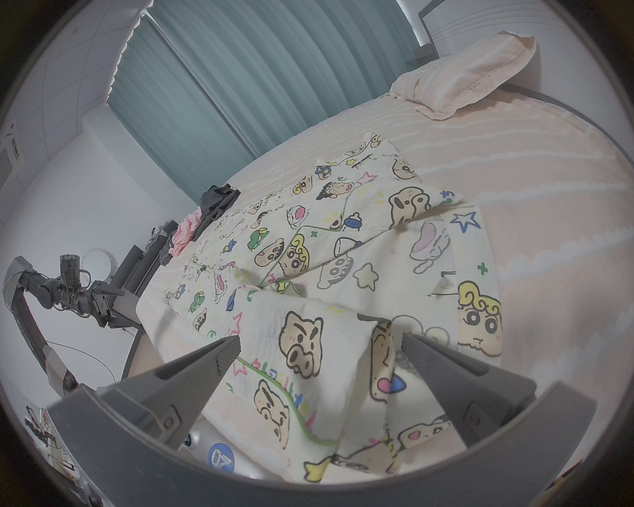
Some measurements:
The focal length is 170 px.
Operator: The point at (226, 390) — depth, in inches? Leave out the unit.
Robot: 5.1
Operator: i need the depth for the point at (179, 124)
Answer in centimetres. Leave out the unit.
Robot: 122.2
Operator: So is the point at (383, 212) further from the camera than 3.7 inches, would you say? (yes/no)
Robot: yes
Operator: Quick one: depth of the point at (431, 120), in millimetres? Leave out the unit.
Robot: 267
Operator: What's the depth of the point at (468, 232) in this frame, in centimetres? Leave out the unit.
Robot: 10.2
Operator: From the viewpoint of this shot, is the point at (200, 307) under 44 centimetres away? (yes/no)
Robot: yes
